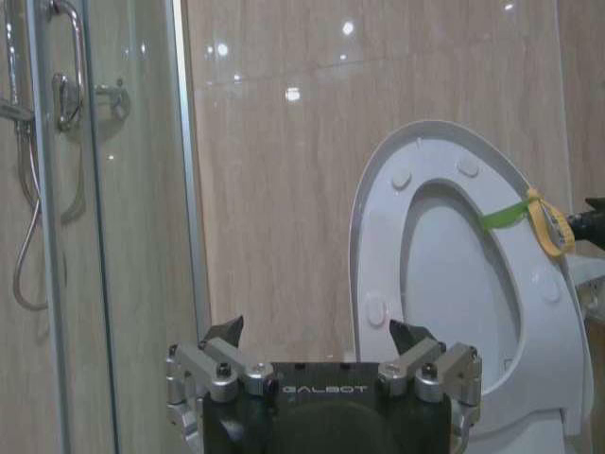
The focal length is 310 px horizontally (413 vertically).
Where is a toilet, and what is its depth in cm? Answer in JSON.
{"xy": [486, 290], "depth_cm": 57.4}
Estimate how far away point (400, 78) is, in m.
0.85
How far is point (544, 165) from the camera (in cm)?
83.0
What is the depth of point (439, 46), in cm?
84.5
